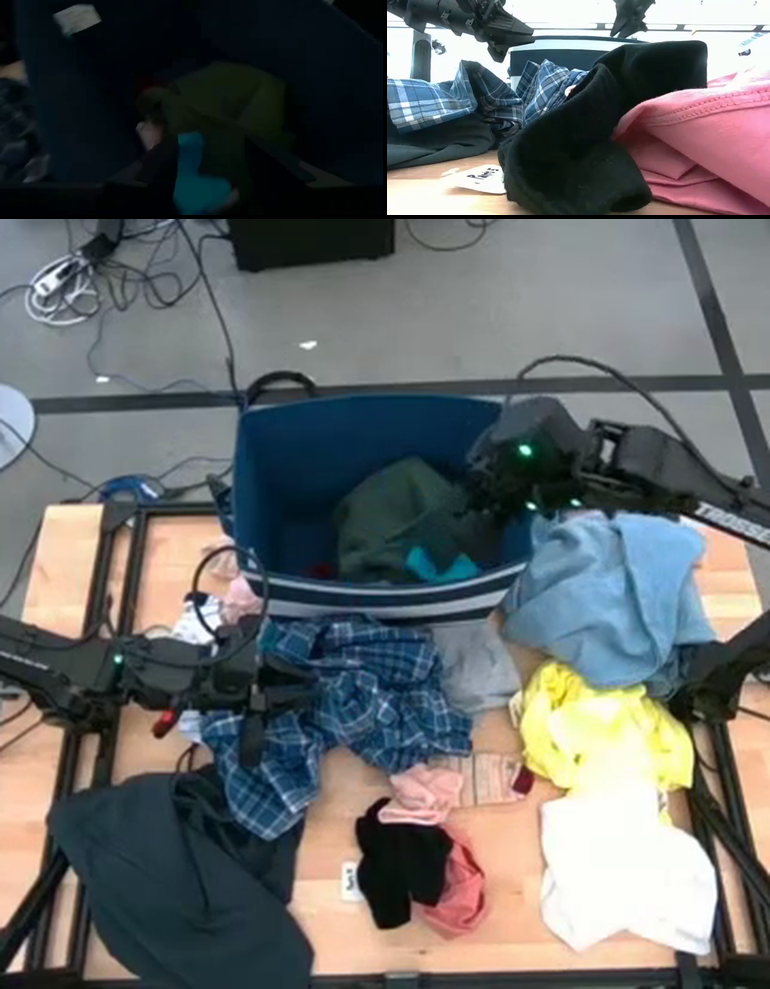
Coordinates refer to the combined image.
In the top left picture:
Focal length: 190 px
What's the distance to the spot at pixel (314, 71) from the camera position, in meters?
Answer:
about 0.251m
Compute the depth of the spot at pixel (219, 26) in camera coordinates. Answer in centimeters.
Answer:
about 34.5cm
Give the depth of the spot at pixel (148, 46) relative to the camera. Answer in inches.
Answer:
about 14.7in
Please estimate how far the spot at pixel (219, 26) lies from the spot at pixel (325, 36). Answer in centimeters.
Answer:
about 17.1cm
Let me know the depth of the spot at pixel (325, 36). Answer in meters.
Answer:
about 0.231m
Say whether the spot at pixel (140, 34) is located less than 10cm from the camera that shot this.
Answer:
no
